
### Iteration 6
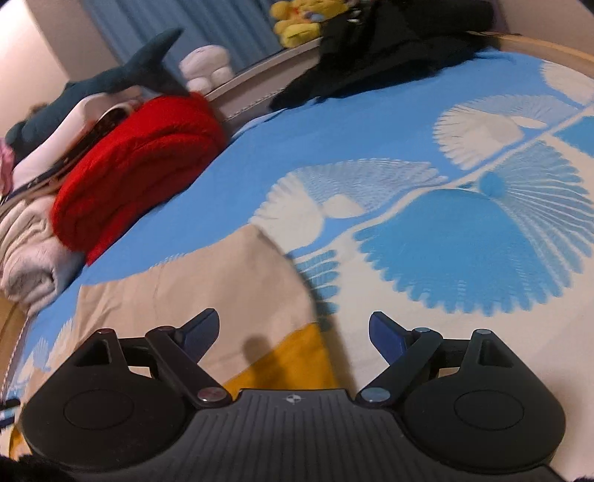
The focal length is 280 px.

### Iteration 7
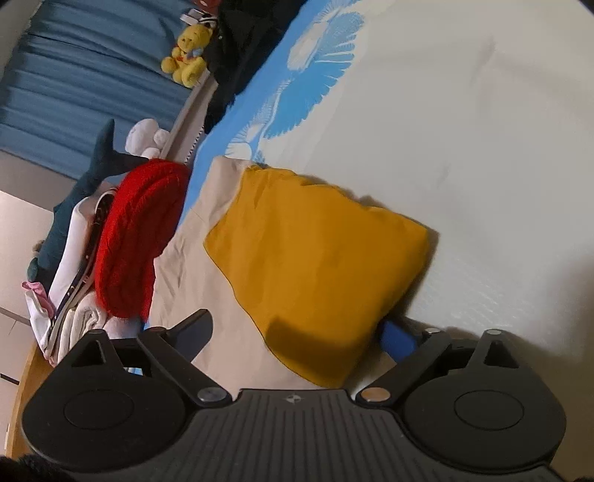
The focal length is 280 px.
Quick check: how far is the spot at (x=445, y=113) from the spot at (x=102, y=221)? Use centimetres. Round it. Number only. 104
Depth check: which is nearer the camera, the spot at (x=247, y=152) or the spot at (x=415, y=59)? spot at (x=415, y=59)
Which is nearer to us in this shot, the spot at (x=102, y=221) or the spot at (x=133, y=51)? spot at (x=102, y=221)
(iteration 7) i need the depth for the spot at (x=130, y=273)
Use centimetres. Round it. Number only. 83
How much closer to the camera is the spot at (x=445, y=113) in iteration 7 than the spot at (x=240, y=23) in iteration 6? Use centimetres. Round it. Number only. 112
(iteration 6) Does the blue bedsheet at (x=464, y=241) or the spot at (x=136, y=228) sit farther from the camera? spot at (x=136, y=228)
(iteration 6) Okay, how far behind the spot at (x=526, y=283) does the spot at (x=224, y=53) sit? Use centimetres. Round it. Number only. 80
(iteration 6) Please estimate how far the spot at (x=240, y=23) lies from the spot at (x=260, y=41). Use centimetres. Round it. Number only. 18
